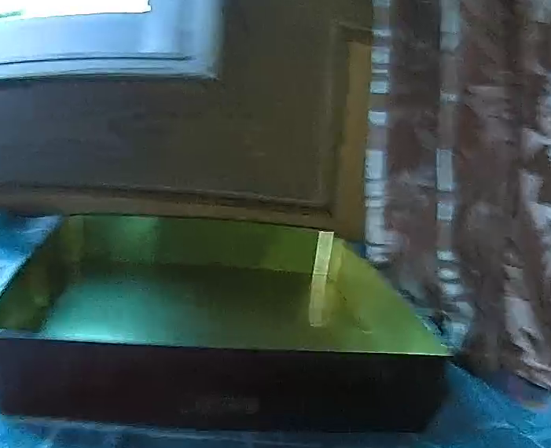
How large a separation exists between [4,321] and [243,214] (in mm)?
379

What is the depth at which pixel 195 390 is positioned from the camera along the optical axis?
22.2cm

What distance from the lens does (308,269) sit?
20.31 inches

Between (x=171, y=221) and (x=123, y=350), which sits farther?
(x=171, y=221)

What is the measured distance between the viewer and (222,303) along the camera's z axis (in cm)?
41.4

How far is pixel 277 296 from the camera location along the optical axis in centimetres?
44.6

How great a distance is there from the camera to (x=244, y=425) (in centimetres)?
23.3

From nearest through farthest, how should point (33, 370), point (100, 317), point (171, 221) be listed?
point (33, 370) → point (100, 317) → point (171, 221)

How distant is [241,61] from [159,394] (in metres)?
0.433

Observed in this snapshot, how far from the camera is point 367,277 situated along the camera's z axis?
402 millimetres

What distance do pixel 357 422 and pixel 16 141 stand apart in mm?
551

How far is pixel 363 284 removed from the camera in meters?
0.407

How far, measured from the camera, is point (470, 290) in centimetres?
36.2

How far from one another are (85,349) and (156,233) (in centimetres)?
29.0

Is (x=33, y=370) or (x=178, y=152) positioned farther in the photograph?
(x=178, y=152)

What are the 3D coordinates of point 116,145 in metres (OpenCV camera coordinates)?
(-0.191, -0.103, 0.581)

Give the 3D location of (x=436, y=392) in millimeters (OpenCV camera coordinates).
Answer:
(94, 87, 252)

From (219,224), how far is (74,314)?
0.190 meters

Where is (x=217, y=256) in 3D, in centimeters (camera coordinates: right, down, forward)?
(-6.1, 3.4, 50.4)

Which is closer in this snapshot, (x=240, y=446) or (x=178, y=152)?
(x=240, y=446)

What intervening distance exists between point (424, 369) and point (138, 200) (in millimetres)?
444

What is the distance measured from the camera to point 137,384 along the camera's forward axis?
21.6cm

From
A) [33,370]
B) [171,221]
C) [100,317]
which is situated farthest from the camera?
[171,221]
